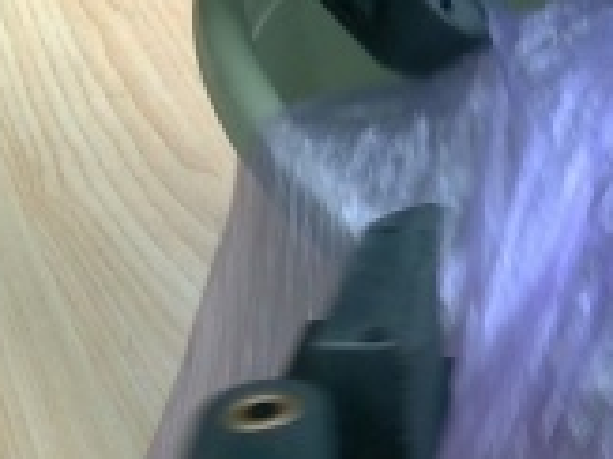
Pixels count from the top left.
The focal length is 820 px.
Q1. Give me the range from the camera to point x=280, y=24.
A1. That's 22.4 cm.

Q2. What's the depth to point x=197, y=122?
A2. That's 43.7 cm.

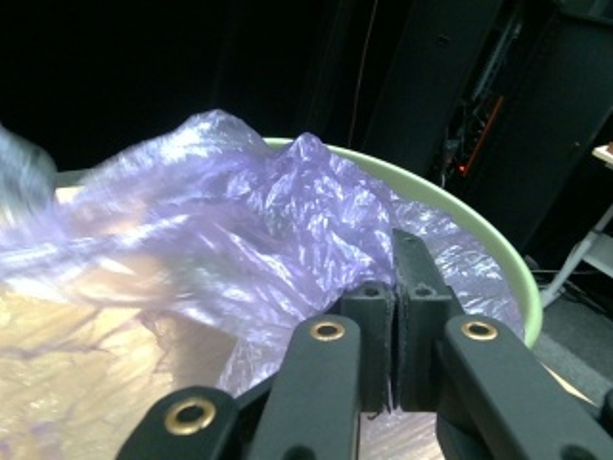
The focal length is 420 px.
Q3. Give me the range from the camera to point x=556, y=66.
A3. That's 158.2 cm.

Q4. What's the depth to point x=544, y=115?
A4. That's 161.2 cm.

